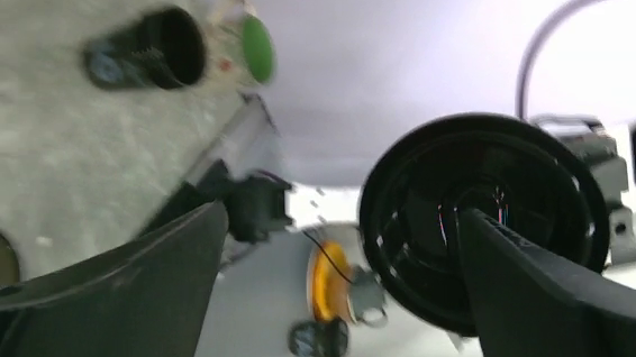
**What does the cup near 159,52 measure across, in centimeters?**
roughly 7.6 cm

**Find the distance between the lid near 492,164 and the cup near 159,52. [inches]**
roughly 15.7 in

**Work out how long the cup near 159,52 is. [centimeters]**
roughly 13.2 cm

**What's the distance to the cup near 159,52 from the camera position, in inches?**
roughly 17.7 in

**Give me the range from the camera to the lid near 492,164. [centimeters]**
roughly 16.3 cm

